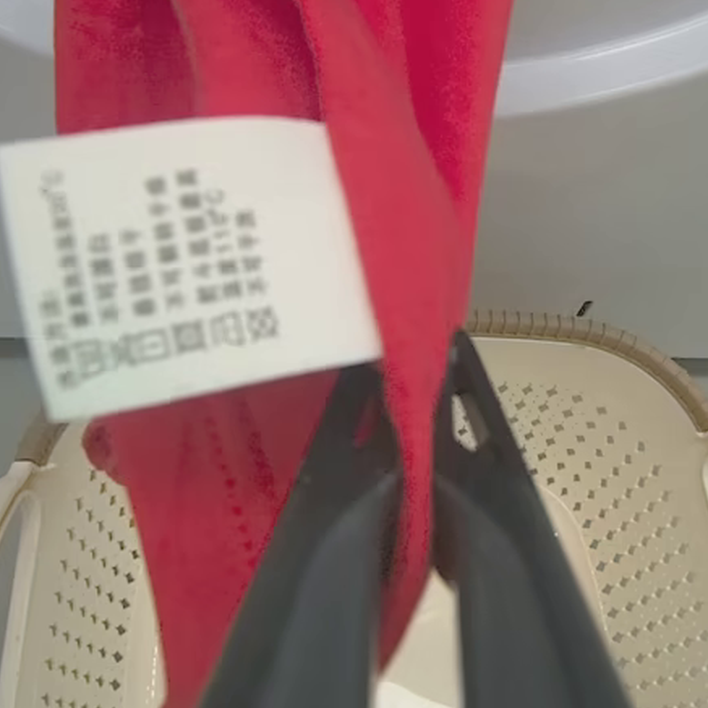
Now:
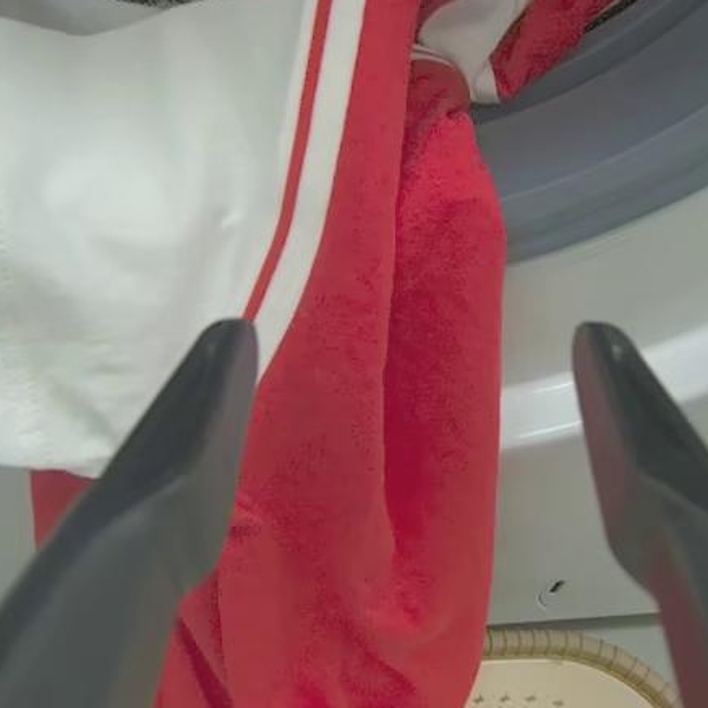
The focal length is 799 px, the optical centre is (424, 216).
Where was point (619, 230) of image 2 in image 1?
out of view
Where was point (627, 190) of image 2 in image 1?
out of view
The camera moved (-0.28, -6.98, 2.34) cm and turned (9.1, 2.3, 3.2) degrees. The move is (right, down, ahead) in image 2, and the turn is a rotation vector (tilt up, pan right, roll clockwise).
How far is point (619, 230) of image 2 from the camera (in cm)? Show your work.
Same point in image 1: out of view, so can't triangulate
Depth ≈ 23.4 cm
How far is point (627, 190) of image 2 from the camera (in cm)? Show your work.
Same point in image 1: out of view, so can't triangulate
Depth ≈ 21.7 cm
